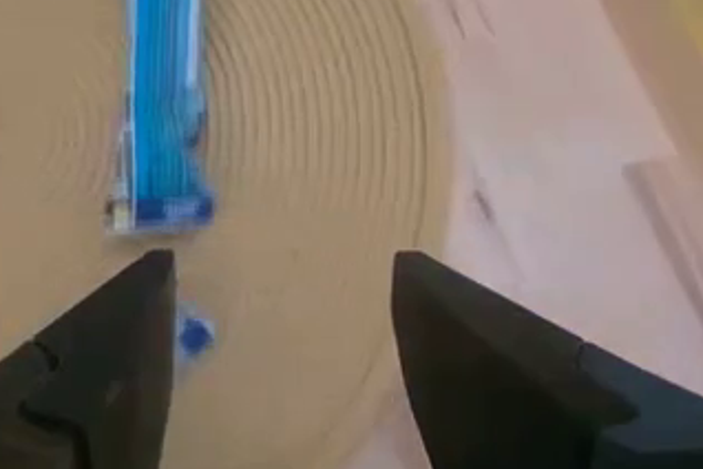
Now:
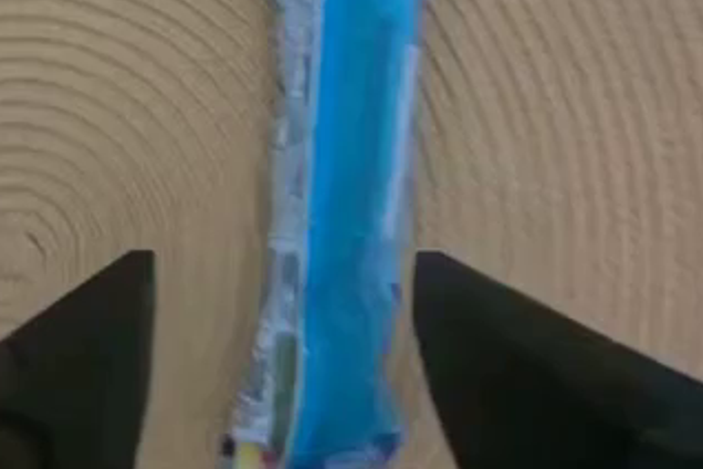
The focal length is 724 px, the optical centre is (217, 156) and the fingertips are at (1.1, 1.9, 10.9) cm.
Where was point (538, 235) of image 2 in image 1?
[281, 81]
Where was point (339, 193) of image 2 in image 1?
[154, 63]
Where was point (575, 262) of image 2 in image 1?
[304, 90]
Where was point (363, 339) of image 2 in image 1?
[176, 133]
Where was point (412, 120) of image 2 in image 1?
[200, 28]
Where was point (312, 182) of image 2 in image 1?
[135, 57]
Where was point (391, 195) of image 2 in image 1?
[190, 64]
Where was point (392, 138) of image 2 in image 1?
[187, 35]
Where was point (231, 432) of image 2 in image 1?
[109, 197]
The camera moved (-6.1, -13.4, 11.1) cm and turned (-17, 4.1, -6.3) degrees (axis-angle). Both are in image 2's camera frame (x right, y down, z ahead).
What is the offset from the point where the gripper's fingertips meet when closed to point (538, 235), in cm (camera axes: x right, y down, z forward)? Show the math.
In image 1: (281, 81)
Lens distortion: small
Corrected for the turn = (281, 81) rotated by (17, -4.1, 6.3) degrees = (253, -143)
Parallax in y = -143 - 235 = -378 px
Pixels from centre = -143 - 156 = -299 px
Depth = (focal length * move down - pixels from centre * move ahead) / parallax = (724 * (-13.4) - (-299) * 11.1) / (-378) = (-9701.6 - (-3318.9)) / (-378) = -6382.7 / (-378) = 16.9 cm
Right of the camera = (x - centre x) * depth / focal length = (538 - 217) * 16.9 / 724 = 7.5 cm
Down from the camera = (y - centre y) * depth / focal length = (235 - 156) * 16.9 / 724 = 1.8 cm
Offset = (right, down, depth) - fingertips = (7.5, 1.8, 16.9) - (1.1, 1.9, 10.9) = (6.4, -0.1, 6.0) cm
If I closed now, would that point be between the fingertips? no
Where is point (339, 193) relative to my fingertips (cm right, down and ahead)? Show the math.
In image 1: (154, 63)
Lens distortion: small
Corrected for the turn = (154, 63) rotated by (17, -4.1, 6.3) degrees = (117, -183)
Parallax in y = -183 - 193 = -376 px
Pixels from centre = -183 - 156 = -339 px
Depth = (focal length * move down - pixels from centre * move ahead) / parallax = (724 * (-13.4) - (-339) * 11.1) / (-376) = (-9701.6 - (-3762.9)) / (-376) = -5938.7 / (-376) = 15.8 cm
Right of the camera = (x - centre x) * depth / focal length = (339 - 217) * 15.8 / 724 = 2.7 cm
Down from the camera = (y - centre y) * depth / focal length = (193 - 156) * 15.8 / 724 = 0.8 cm
Offset = (right, down, depth) - fingertips = (2.7, 0.8, 15.8) - (1.1, 1.9, 10.9) = (1.6, -1.1, 4.9) cm
If I closed now, would that point be between the fingertips? no
